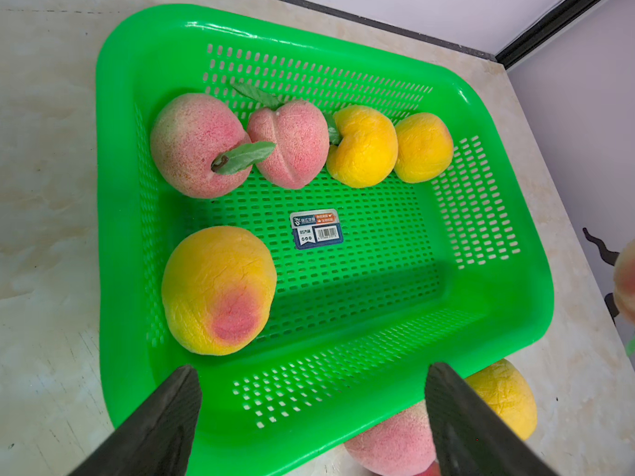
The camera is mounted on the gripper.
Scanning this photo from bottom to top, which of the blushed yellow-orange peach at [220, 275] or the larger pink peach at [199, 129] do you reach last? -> The larger pink peach.
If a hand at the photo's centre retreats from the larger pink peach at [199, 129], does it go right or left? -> Right.
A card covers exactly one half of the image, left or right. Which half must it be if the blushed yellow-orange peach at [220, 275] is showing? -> Right.
